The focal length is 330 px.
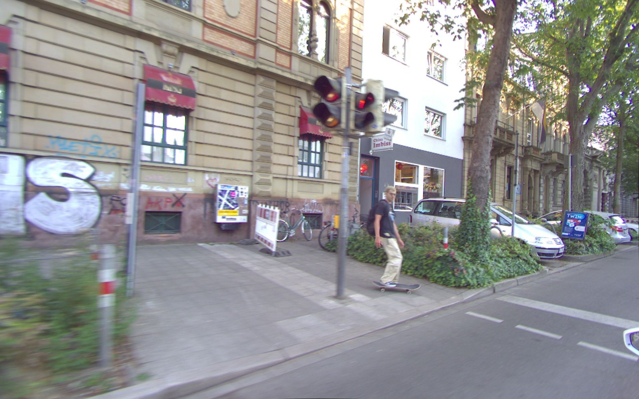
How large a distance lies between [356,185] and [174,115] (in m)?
6.97

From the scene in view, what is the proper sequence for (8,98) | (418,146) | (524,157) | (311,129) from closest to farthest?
(8,98) → (311,129) → (418,146) → (524,157)

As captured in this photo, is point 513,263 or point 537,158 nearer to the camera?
point 513,263

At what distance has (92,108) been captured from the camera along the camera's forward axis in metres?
7.45

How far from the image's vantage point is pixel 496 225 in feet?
31.4

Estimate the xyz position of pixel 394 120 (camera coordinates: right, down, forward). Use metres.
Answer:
(1.10, -1.19, 4.97)

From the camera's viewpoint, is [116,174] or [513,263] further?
[116,174]

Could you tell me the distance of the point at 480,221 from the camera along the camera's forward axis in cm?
700

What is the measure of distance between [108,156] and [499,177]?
21909 mm

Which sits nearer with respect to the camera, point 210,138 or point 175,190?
point 175,190

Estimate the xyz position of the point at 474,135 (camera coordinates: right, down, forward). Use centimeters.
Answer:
(330, -139, 711)

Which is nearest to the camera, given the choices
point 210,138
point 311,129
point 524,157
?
point 210,138

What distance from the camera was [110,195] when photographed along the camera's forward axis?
7.65 meters

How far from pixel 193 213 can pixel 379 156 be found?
26.8ft

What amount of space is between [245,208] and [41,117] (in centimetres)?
503

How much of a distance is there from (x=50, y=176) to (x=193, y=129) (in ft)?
10.8

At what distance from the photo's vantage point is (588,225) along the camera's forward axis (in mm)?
11946

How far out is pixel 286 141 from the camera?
10885 mm

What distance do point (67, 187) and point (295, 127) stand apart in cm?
640

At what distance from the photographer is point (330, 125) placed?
4834 mm

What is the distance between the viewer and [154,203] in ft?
27.1

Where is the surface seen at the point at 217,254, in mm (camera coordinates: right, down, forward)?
(-2358, 1148, 7412)

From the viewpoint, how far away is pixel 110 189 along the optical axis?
7.71 meters
